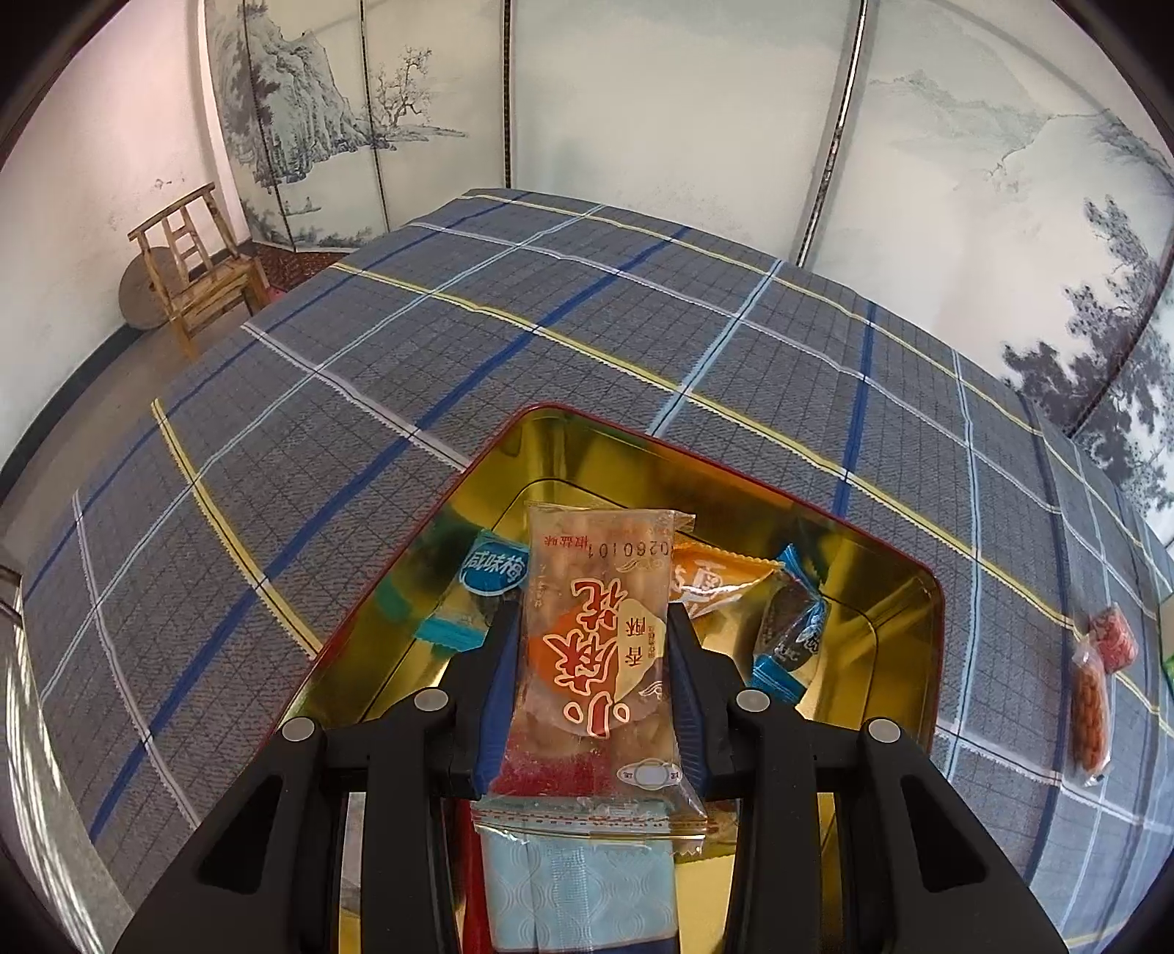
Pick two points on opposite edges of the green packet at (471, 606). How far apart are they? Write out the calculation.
True span ≈ 4.4 cm
Endpoints: (446, 647), (513, 541)
Span in pixels = √((513 - 446)² + (647 - 541)²) = 125 px
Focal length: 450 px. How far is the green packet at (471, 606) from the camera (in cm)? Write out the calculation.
Depth = focal length × true span / span in pixels = 450 × 4.4 / 125 = 15.8 cm
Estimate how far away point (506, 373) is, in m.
0.252
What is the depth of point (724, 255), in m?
0.382
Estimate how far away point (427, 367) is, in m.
0.255
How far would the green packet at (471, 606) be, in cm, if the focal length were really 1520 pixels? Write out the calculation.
Depth = focal length × true span / span in pixels = 1520 × 4.4 / 125 = 53.5 cm
